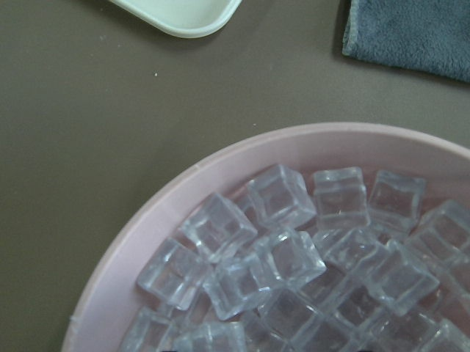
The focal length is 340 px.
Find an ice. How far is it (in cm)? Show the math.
Location: (173, 274)
Edges: (151, 259), (197, 289)
Size in pixels = √((197 − 151)² + (289 − 259)²) = 55 px
Actual size ≈ 2.8 cm
Depth = focal length × actual size ÷ size in pixels = 340 × 2.8 ÷ 55 = 17.3 cm
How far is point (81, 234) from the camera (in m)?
0.211
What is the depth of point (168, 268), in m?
0.170
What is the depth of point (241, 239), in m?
0.170
